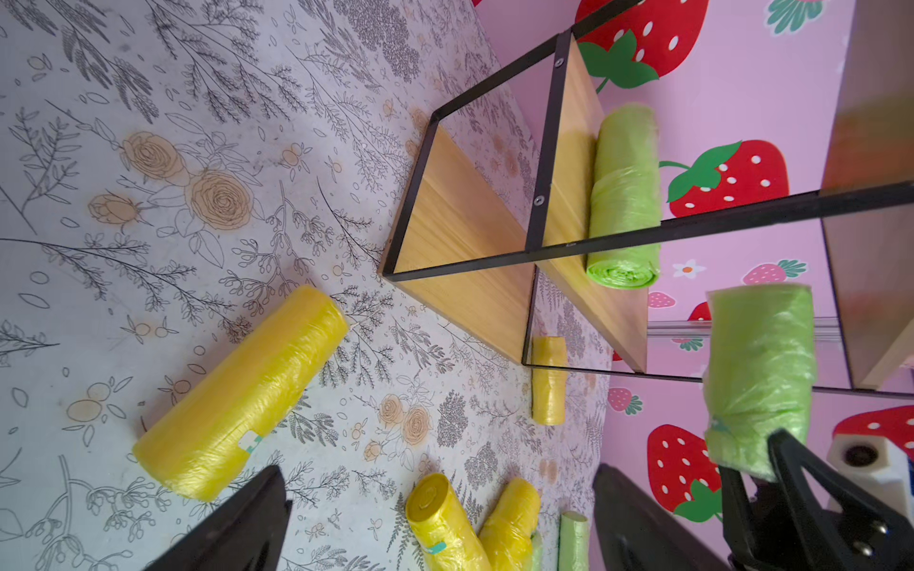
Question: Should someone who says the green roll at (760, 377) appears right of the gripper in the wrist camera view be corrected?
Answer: no

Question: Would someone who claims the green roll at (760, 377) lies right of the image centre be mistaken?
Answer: no

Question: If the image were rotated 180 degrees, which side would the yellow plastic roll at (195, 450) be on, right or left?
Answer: right

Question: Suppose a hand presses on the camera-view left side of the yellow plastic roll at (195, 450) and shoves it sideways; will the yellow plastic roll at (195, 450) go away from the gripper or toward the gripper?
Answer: toward the gripper

